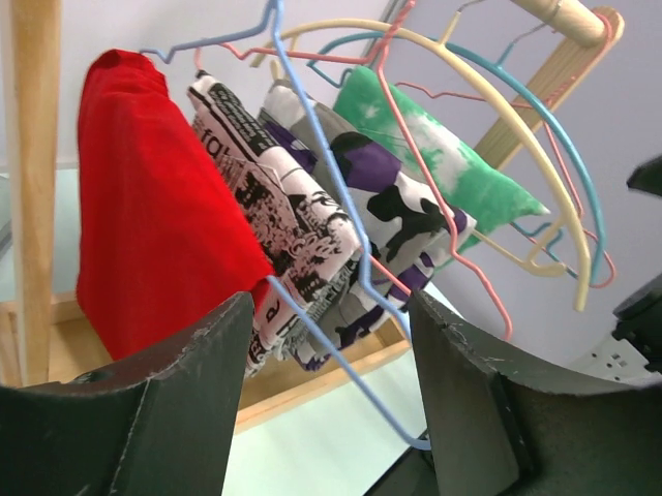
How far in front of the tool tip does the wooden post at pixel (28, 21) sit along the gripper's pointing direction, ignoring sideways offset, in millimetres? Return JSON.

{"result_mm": 96}

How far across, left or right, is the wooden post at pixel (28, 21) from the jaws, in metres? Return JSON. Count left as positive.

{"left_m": 0.121}

